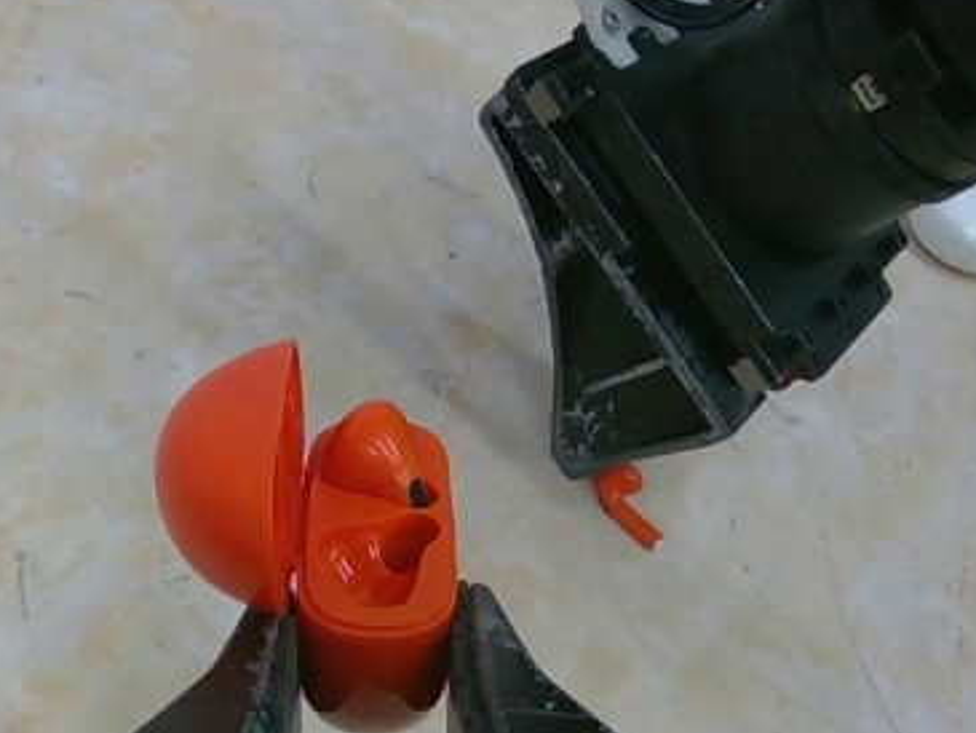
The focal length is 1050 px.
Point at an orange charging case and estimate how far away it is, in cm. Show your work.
Location: (330, 531)
Edges: (207, 377), (448, 657)
Span in the image = √((448 - 207)² + (657 - 377)²) = 369 px
Actual span ≈ 4.7 cm
Distance from the camera = focal length · actual span / span in the image = 1050 · 4.7 / 369 = 13.4 cm
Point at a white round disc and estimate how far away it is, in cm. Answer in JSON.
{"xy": [971, 234], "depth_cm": 43.1}
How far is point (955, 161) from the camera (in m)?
0.207
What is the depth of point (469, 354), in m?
0.350
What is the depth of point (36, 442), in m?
0.293
